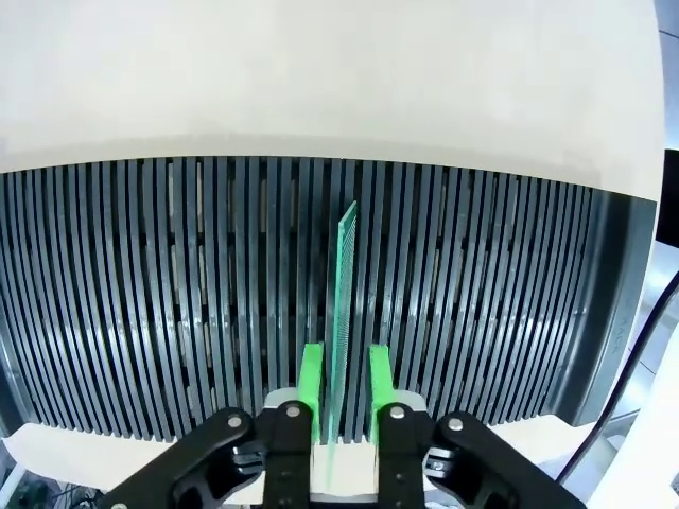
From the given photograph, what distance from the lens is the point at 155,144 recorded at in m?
0.186

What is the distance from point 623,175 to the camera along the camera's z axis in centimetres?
23.6

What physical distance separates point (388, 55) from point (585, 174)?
0.164 metres

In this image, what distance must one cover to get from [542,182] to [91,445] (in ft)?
1.223

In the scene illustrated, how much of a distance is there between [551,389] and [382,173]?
216 mm

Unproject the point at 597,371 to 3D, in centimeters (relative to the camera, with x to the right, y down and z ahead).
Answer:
(19.1, 8.0, 22.6)

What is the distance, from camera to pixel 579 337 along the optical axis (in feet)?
0.787

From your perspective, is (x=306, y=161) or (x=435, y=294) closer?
(x=306, y=161)

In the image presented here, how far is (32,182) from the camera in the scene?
0.159 m

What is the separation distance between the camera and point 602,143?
0.225m

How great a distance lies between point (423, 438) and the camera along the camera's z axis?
0.325 feet

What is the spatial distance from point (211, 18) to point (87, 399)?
0.245 meters

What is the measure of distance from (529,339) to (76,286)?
0.292m

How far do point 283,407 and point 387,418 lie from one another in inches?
1.21

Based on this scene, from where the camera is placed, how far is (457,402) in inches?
9.58

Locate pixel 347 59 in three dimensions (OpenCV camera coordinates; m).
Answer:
(0.004, -0.112, 0.189)

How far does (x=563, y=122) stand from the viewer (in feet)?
0.711

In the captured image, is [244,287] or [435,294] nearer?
[244,287]

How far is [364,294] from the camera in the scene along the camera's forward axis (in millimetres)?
207

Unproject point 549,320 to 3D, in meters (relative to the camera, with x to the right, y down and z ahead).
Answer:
(0.145, 0.040, 0.233)
